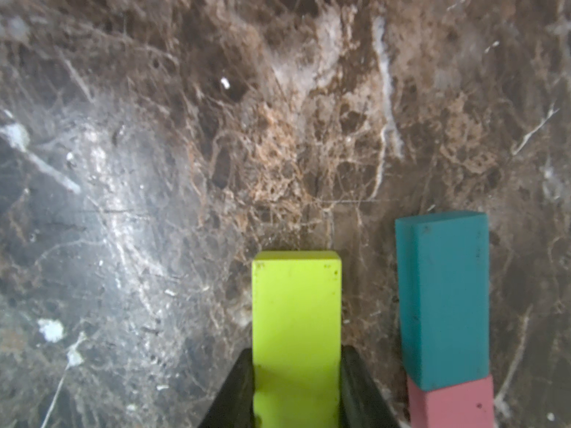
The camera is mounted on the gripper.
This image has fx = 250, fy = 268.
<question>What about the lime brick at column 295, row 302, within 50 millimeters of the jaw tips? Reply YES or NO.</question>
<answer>YES</answer>
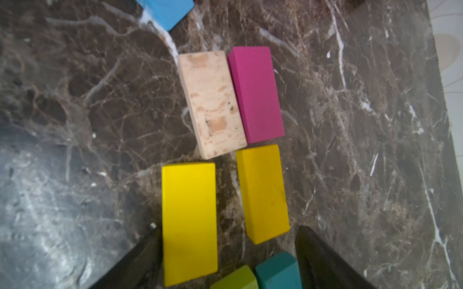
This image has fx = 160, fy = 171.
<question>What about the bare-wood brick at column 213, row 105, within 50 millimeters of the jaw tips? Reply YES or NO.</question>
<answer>NO</answer>
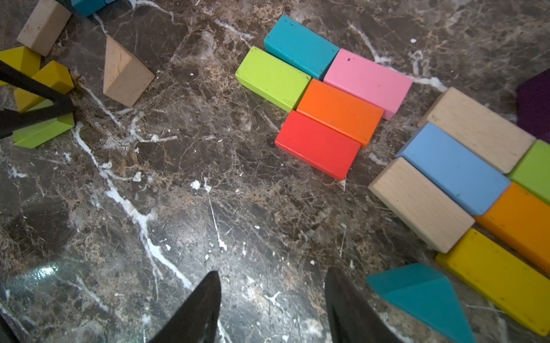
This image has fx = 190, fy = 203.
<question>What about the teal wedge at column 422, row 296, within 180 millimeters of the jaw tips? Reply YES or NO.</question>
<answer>YES</answer>
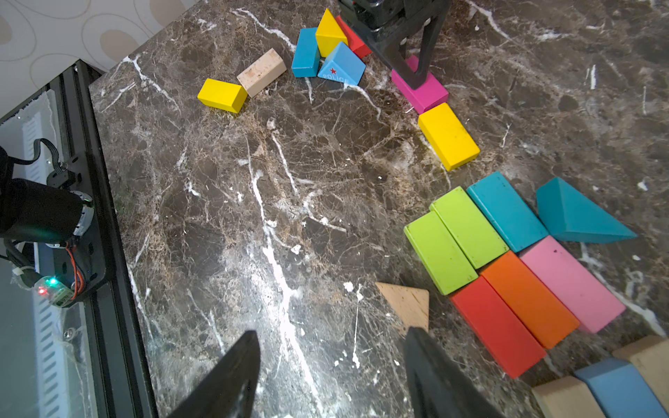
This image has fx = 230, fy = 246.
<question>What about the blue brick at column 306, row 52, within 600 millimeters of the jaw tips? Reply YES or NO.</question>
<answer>YES</answer>
